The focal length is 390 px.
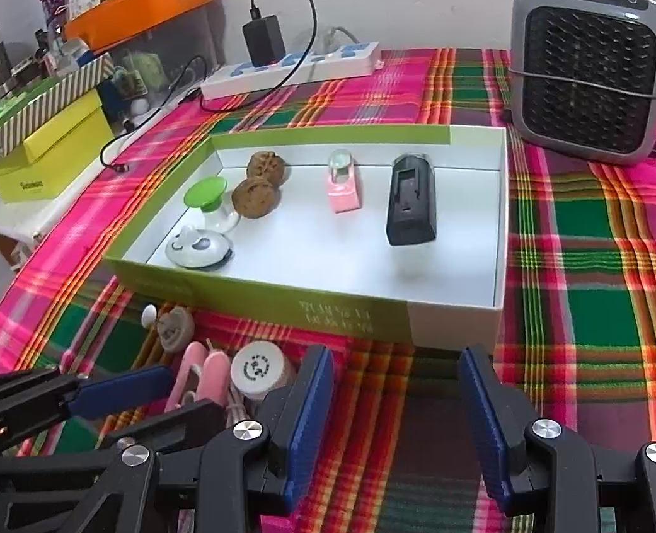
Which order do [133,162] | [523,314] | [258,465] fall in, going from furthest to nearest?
[133,162], [523,314], [258,465]

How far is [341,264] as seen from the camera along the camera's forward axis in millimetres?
220

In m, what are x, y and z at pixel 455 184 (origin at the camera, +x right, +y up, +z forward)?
(0.083, 0.054, 0.242)

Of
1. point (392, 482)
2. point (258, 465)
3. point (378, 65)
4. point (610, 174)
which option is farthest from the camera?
point (378, 65)

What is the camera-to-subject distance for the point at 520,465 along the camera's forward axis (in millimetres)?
66

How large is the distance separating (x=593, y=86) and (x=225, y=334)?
0.904 feet

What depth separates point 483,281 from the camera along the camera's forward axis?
18.5 cm

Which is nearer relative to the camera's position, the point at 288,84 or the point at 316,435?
the point at 316,435

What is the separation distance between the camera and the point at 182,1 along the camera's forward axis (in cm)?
48.8

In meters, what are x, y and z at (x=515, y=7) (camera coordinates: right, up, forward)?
(0.121, 0.180, 0.200)

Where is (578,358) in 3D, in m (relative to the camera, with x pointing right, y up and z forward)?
(0.110, -0.043, 0.144)

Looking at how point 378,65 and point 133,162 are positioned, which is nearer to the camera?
point 133,162

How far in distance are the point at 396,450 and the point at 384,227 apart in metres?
0.132

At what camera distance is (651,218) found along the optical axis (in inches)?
7.17

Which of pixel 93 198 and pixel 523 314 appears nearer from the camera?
pixel 523 314

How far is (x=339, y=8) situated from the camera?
1.716 feet

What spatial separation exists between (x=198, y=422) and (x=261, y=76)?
1.477ft

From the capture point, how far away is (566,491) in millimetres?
52

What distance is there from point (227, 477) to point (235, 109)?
0.457 metres

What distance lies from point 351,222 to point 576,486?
0.203m

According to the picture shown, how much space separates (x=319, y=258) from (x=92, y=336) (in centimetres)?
17.1

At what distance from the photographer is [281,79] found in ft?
1.507

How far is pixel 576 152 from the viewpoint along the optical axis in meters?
0.234
